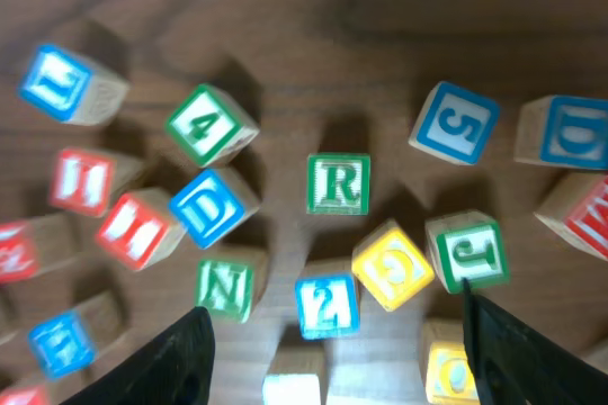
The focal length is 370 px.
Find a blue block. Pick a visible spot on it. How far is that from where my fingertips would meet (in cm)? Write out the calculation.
Where the fingertips would meet: at (329, 335), depth ≈ 9.5 cm
Blue block: at (206, 207), depth ≈ 18.4 cm
Forward = object depth - fingertip depth = 18.4 - 9.5 = 8.9 cm
Right of the fingertips ≈ -6.2 cm
Down from the fingertips ≈ -3.2 cm
Distance = sqrt(forward^2 + right^2 + down^2) = sqrt(8.9^2 + (-6.2)^2 + (-3.2)^2) = 11.3 cm
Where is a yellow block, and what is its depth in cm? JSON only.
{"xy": [449, 377], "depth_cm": 18.1}
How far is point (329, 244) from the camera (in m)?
0.212
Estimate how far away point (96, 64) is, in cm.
20.4
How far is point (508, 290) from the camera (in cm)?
20.5
